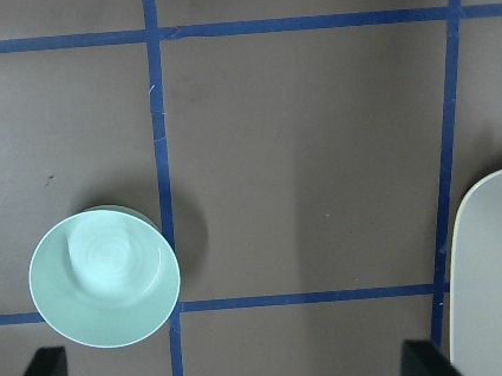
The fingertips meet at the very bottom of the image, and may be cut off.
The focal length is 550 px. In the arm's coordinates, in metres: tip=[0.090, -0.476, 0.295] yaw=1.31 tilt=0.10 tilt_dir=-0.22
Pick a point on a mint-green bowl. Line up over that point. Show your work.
Mint-green bowl: at (105, 270)
Going straight down, the gripper lands at: (204, 157)
Offset right in the picture ≈ -0.087 m
Offset up in the picture ≈ -0.099 m
Picture right, in the arm's axes = (cos(yaw), sin(yaw)) = (cos(1.31), sin(1.31)) = (0.258, 0.966)
Picture up, in the arm's axes = (-sin(yaw), cos(yaw)) = (-0.966, 0.258)
Move = offset right · picture right + offset up · picture up = -0.087 · (0.258, 0.966) + (-0.099) · (-0.966, 0.258) = (0.073, -0.110) m
New position = tip + move = (0.090, -0.476) + (0.073, -0.110) = (0.163, -0.586) m
Length of the move = √(0.073² + (-0.110)²) = 0.132 m
Lined up before the move (within 0.02 m)? 0.132 ≥ 0.02, so no
